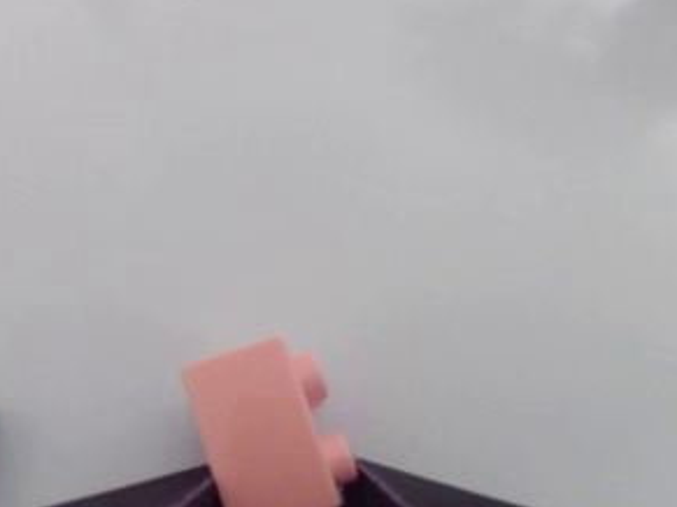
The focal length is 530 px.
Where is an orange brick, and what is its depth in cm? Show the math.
Location: (261, 426)
Endpoints: (204, 458), (316, 417)
Size in the image = sqrt((316 - 204)^2 + (458 - 417)^2) = 119 px
Physical size ≈ 2.0 cm
Distance = focal length * physical size / size in the image = 530 * 2.0 / 119 = 8.9 cm
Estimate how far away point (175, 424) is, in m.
0.118
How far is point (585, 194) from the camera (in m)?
0.134
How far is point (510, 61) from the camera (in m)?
0.147
